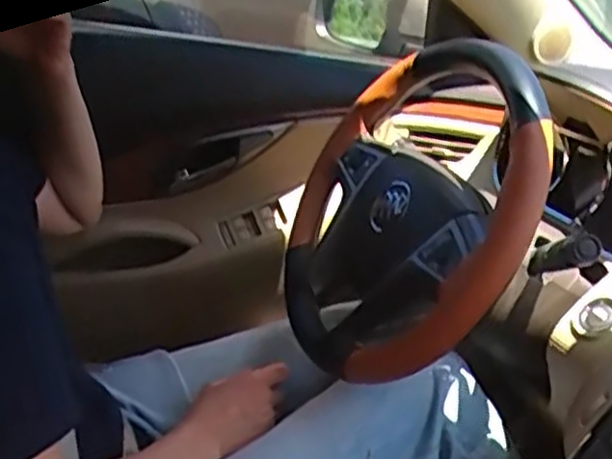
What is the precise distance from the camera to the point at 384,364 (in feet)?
2.309

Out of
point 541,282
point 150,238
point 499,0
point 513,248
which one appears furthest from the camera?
point 499,0

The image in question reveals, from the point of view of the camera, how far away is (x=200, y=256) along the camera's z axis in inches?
42.60

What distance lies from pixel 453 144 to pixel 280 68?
0.302 meters

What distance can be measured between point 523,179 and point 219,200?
581 millimetres

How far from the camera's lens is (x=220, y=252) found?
3.580 feet

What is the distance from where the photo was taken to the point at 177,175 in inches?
40.64

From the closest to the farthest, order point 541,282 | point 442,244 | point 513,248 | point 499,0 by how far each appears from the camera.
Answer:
point 513,248 → point 442,244 → point 541,282 → point 499,0

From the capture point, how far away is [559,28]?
109.4 cm

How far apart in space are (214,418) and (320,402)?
12.0cm

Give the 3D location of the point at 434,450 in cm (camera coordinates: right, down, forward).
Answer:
(13.7, 23.7, 78.5)

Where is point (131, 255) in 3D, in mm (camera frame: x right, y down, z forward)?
(-242, 35, 1022)

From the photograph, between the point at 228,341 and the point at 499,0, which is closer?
the point at 228,341

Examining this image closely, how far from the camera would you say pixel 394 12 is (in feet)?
4.286

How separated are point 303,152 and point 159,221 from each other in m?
0.245

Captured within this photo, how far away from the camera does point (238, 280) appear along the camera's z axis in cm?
109.2

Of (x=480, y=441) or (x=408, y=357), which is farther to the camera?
(x=480, y=441)

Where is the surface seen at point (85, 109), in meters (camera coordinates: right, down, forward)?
(-0.220, -0.120, 0.737)

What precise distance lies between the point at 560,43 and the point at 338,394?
25.43 inches

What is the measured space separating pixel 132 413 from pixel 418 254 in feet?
1.236

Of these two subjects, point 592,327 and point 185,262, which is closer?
point 592,327

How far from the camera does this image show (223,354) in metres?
0.937

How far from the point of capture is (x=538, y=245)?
76.6cm
